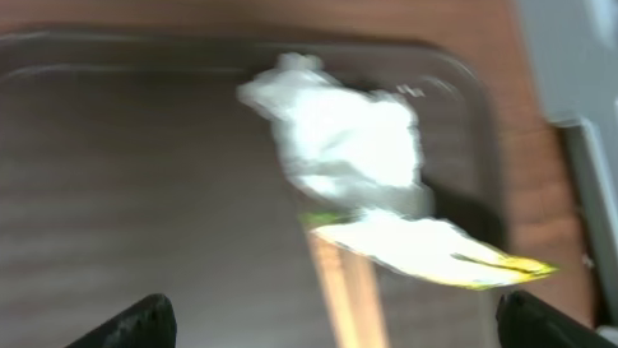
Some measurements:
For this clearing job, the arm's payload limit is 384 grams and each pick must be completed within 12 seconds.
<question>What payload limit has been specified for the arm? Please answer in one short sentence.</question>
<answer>The payload limit is 384 grams.</answer>
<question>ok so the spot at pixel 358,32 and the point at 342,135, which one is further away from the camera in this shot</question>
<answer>the spot at pixel 358,32</answer>
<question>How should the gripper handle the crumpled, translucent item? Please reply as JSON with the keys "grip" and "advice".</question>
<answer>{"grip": "gentle pinch", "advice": "Close the fingers on a raised fold and lift slowly, as the thin material may slip or deform."}</answer>
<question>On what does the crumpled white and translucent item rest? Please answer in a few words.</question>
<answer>On a dark tray</answer>
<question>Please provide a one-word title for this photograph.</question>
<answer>Wrapper</answer>
